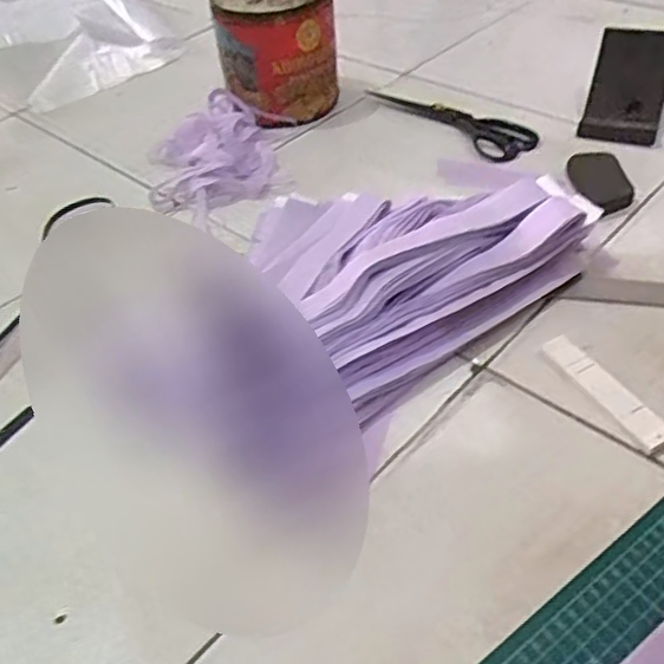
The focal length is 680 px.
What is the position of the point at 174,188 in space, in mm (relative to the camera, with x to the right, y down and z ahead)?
(-177, -161, 755)

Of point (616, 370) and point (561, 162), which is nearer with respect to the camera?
point (616, 370)

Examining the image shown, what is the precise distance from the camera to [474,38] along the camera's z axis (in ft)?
3.327

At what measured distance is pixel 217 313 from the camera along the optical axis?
1.817 ft

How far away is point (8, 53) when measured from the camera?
3.461 ft

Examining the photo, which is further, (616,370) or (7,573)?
(616,370)

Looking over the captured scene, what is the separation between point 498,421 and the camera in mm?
507

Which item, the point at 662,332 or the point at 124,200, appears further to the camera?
the point at 124,200

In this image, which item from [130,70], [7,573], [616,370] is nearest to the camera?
[7,573]

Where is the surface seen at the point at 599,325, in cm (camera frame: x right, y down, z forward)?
(22.4, -0.6, 56.2)

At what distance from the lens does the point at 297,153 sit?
806 mm

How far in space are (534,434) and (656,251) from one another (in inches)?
9.90

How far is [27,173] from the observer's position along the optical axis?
2.673 feet

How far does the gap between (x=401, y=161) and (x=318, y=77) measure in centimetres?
16.9

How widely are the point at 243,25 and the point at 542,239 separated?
431 millimetres

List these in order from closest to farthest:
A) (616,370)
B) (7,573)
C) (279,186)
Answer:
(7,573)
(616,370)
(279,186)

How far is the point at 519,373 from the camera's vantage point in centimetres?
53.3

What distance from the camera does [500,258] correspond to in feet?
1.867

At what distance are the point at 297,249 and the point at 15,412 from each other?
0.282 m

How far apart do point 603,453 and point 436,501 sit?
0.126 meters

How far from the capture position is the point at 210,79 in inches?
38.81

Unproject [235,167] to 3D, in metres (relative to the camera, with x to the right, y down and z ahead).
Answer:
(-0.110, -0.188, 0.768)

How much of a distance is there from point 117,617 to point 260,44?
0.615 meters
